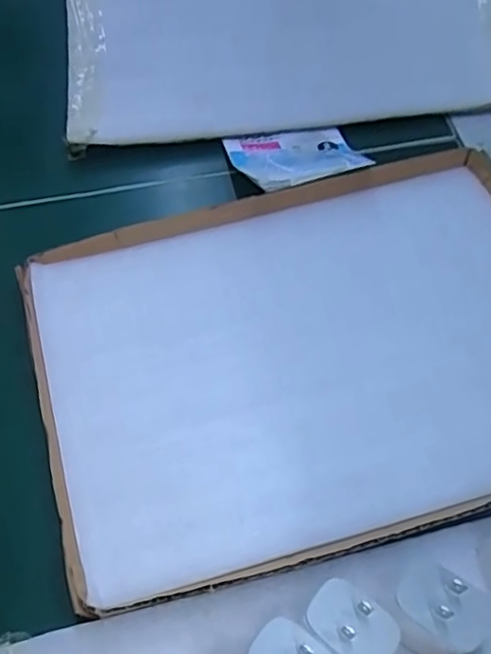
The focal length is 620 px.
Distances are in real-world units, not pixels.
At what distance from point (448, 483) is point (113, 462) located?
0.646ft

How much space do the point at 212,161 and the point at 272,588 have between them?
0.345 meters

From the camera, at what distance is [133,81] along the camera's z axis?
55.6 centimetres

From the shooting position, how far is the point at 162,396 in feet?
1.269

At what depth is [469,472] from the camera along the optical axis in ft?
1.203

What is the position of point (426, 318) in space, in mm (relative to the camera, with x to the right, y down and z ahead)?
(120, -3, 427)

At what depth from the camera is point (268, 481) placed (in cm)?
35.6

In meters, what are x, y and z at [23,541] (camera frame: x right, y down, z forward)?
(-0.135, 0.131, 0.356)

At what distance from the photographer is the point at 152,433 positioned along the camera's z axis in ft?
1.218

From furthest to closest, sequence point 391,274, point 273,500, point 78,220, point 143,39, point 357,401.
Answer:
point 143,39
point 78,220
point 391,274
point 357,401
point 273,500

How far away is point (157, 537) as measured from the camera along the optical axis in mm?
332

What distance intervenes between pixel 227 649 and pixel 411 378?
20.0 centimetres

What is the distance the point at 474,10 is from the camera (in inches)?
23.73

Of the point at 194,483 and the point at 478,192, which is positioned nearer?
the point at 194,483

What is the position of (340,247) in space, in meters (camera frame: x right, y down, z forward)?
(0.066, -0.054, 0.455)

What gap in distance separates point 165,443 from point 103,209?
22.3 centimetres

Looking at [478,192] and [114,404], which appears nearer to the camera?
[114,404]

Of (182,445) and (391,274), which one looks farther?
(391,274)

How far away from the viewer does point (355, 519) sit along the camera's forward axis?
34.4 cm

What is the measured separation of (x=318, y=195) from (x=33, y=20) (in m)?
0.381

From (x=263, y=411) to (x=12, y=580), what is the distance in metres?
0.181

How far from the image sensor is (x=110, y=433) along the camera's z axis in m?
0.369

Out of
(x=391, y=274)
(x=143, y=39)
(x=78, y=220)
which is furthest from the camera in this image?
(x=143, y=39)
